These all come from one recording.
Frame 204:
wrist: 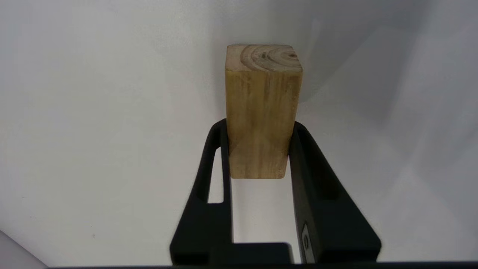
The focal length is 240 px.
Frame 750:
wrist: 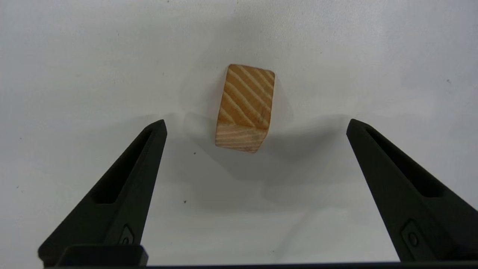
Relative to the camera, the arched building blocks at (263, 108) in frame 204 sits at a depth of 0.09 metres.
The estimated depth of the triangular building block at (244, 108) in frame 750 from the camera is 0.12 metres.
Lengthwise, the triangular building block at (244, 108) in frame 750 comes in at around 0.05 metres.
